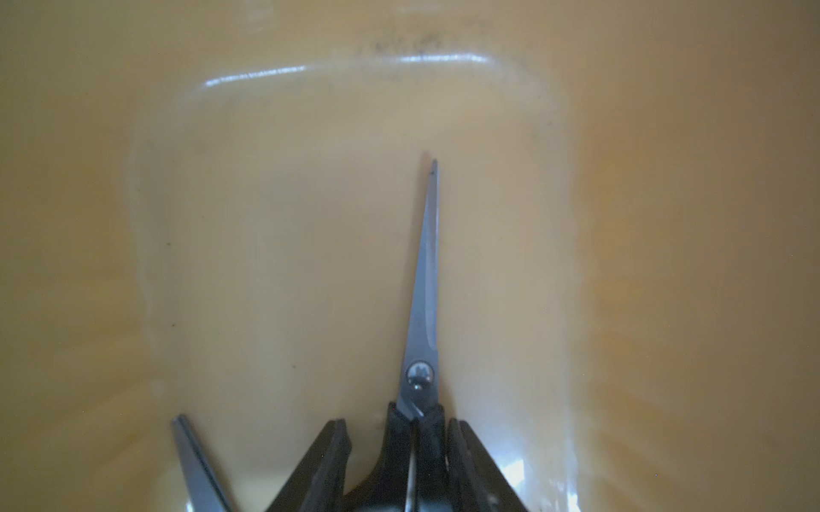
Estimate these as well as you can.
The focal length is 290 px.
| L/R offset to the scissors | Right by 1 centimeter |
